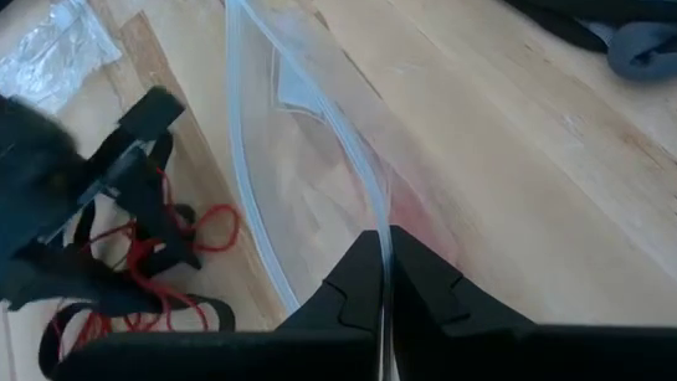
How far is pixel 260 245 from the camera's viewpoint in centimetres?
27.2

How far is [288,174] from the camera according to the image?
281mm

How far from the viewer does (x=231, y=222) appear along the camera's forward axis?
28.6cm

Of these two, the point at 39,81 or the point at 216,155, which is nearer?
the point at 216,155

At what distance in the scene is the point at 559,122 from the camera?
0.23m

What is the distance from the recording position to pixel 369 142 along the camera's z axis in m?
0.27

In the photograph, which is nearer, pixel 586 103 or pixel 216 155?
pixel 586 103

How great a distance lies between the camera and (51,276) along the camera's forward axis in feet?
0.71

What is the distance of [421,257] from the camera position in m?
0.08

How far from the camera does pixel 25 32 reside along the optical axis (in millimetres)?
467

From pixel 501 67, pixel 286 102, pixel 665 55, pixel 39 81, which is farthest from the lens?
pixel 39 81

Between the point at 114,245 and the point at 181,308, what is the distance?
0.09m

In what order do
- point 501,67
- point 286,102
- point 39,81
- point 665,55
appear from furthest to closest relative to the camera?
point 39,81
point 286,102
point 501,67
point 665,55

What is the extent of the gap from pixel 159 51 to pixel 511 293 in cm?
35.3

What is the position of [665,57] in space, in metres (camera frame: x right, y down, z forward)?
(0.168, -0.068, 0.202)

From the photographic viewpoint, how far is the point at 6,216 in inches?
6.84

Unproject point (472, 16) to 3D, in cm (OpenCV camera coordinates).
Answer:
(9.0, -11.7, 26.5)

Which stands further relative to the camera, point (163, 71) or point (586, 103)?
point (163, 71)

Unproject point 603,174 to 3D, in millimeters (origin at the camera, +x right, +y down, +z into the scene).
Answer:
(140, -9, 211)

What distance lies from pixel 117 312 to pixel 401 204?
0.19 m

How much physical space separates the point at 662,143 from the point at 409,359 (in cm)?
20.7

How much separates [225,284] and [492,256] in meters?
0.17

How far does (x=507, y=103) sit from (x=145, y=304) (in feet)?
0.85
